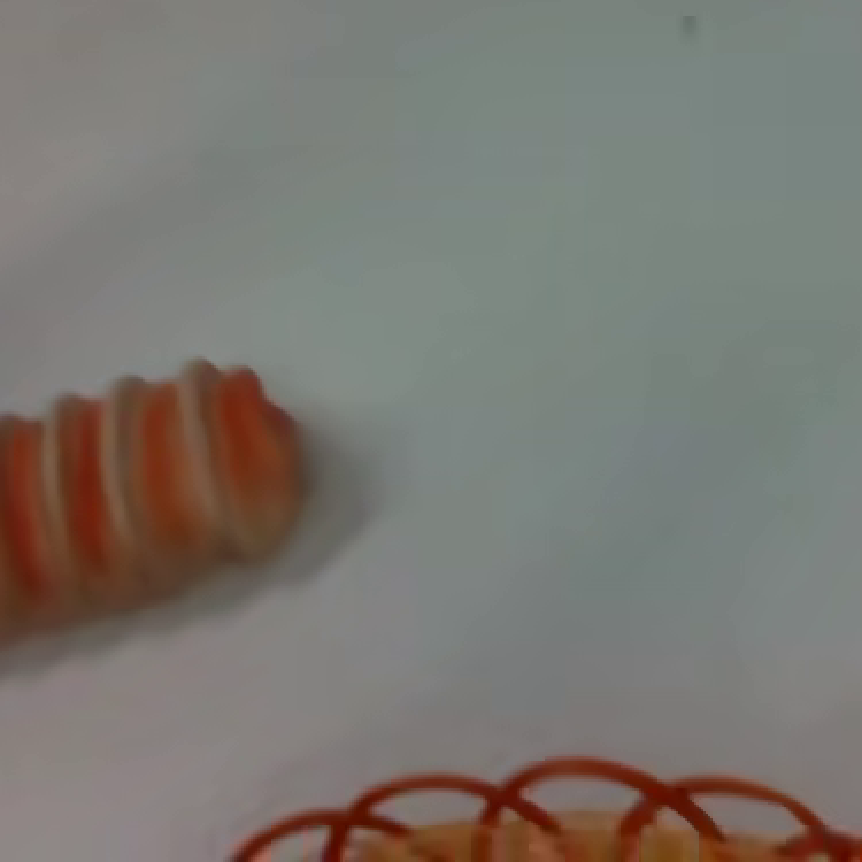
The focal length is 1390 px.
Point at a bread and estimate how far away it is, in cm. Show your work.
Position in the image: (47, 509)
Opposite edges: (32, 419), (84, 621)
Span in the image = √((84 − 32)² + (621 − 419)²) = 209 px
Physical span ≈ 5.7 cm
Depth = focal length × physical span ÷ span in the image = 1390 × 5.7 ÷ 209 = 37.9 cm
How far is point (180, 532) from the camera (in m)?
0.36
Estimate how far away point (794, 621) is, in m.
0.34
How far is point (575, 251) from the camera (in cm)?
44.6
